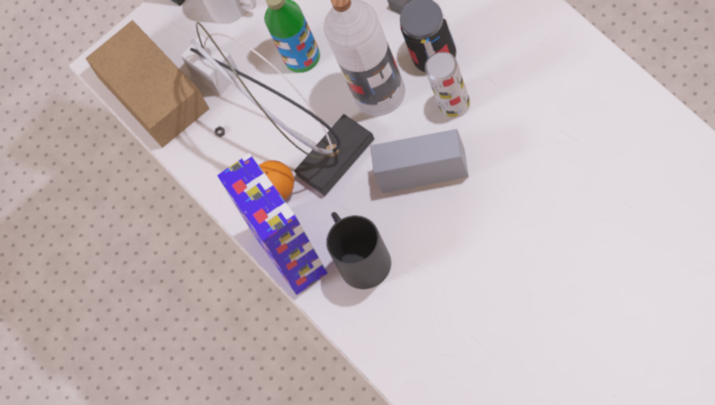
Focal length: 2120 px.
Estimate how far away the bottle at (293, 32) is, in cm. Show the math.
Actual size: about 6.1 cm
Edges: (274, 41), (308, 26)
Size in pixels = sqrt((308 - 274)^2 + (41 - 26)^2) = 37 px
Distance from the camera = focal length * actual size / size in pixels = 2120 * 6.1 / 37 = 349.5 cm
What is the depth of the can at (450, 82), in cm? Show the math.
Actual size: about 5.0 cm
Edges: (432, 89), (462, 79)
Size in pixels = sqrt((462 - 432)^2 + (89 - 79)^2) = 32 px
Distance from the camera = focal length * actual size / size in pixels = 2120 * 5.0 / 32 = 331.2 cm
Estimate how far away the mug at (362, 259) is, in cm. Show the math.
Actual size: about 12.2 cm
Edges: (342, 218), (375, 285)
Size in pixels = sqrt((375 - 342)^2 + (285 - 218)^2) = 75 px
Distance from the camera = focal length * actual size / size in pixels = 2120 * 12.2 / 75 = 344.9 cm
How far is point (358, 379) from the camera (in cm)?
425.9
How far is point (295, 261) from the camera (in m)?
3.338
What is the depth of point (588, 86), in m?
3.476
